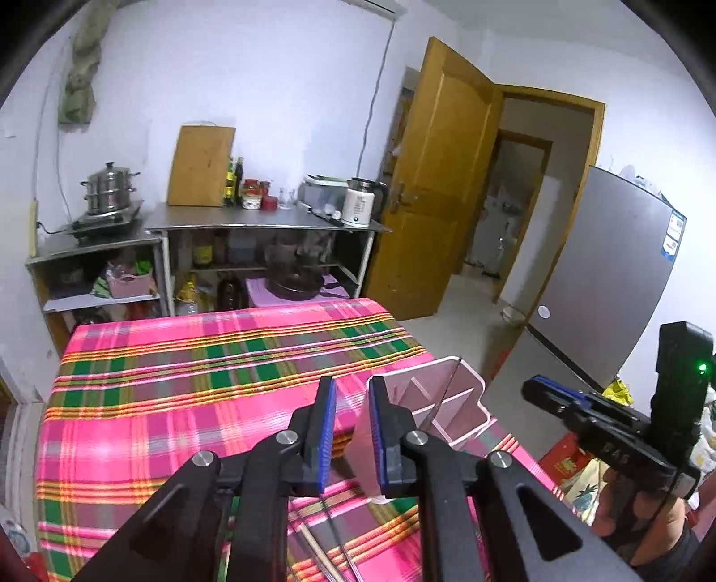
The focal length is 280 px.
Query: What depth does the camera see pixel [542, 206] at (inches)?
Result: 88.2 inches.
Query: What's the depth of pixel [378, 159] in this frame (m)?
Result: 1.643 meters.
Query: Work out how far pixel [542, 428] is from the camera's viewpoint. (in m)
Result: 0.999 meters.
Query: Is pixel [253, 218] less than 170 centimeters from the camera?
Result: Yes.
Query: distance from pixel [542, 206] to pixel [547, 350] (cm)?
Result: 214.2 centimeters.
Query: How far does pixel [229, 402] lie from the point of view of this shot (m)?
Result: 0.363 meters.
